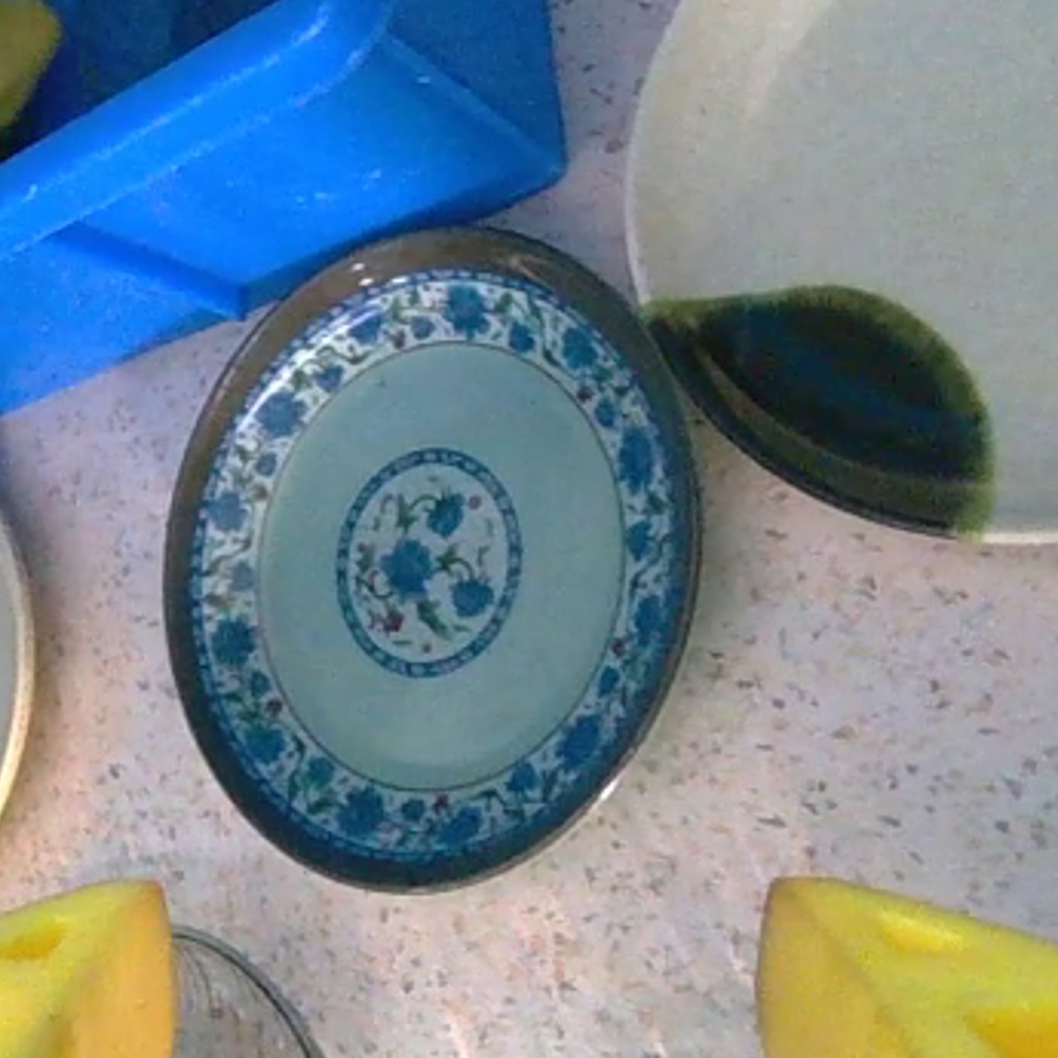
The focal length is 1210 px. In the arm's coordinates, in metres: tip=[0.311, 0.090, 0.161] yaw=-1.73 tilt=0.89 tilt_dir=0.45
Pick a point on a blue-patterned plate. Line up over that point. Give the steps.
Blue-patterned plate: at (437, 513)
Spot straight below the gripper: (950, 849)
Error right in the picture ≈ -0.107 m
Error up in the picture ≈ 0.075 m
Picture right, in the arm's axes = (cos(yaw), sin(yaw)) = (cos(-1.73), sin(-1.73)) = (-0.159, -0.987)
Picture up, in the arm's axes = (-sin(yaw), cos(yaw)) = (0.987, -0.159)
Move = error right × picture right + error up × picture up = -0.107 × (-0.159, -0.987) + 0.075 × (0.987, -0.159) = (0.091, 0.094) m
Goal = tip + move = (0.311, 0.090) + (0.091, 0.094) = (0.402, 0.184) m
Length of the move = √(0.091² + 0.094²) = 0.131 m
Already lined up (within 0.02 m)? 0.131 ≥ 0.02, so no
